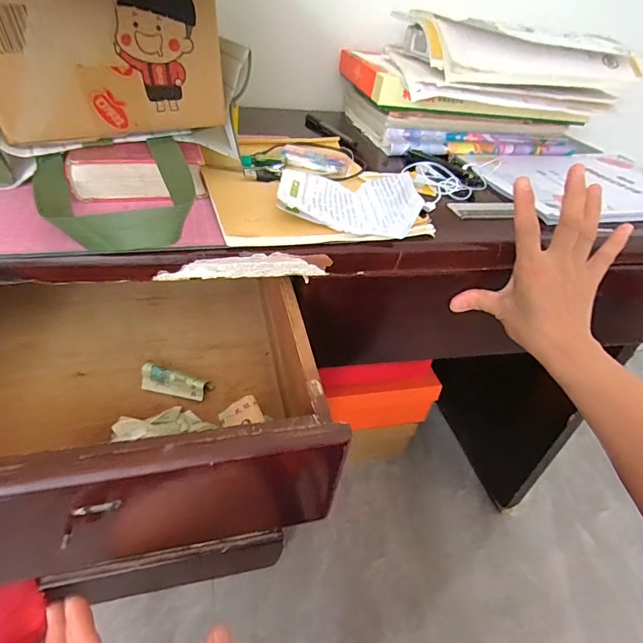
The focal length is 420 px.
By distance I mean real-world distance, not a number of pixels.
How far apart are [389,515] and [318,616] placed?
0.772 feet

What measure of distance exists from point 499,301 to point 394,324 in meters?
0.630

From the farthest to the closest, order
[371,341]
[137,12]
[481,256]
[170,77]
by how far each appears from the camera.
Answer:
[371,341], [481,256], [170,77], [137,12]

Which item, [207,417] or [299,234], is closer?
[299,234]

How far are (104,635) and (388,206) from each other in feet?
2.539

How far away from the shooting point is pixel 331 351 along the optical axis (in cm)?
109.6

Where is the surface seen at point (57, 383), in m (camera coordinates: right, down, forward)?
(-0.252, 0.059, 0.400)

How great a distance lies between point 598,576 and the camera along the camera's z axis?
34.02 inches

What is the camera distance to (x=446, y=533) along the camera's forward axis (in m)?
0.882

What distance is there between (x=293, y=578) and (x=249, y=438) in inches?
26.19

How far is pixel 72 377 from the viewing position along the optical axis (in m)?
0.408

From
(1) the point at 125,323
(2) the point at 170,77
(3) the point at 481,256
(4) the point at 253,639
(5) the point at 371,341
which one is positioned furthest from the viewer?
(5) the point at 371,341

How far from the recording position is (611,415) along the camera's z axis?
1.109ft

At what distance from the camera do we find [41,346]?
1.400 feet

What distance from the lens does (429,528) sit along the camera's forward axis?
2.912 ft

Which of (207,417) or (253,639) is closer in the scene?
(207,417)

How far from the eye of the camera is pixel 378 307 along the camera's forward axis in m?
1.044

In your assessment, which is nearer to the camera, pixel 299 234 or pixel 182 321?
pixel 299 234

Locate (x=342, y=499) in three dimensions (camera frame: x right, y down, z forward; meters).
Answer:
(0.043, 0.365, 0.859)

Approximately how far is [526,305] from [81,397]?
1.373 feet

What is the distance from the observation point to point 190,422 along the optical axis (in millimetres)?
382

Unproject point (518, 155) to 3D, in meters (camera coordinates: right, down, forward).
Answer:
(0.285, -0.240, 0.607)

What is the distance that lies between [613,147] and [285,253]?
1.432 metres
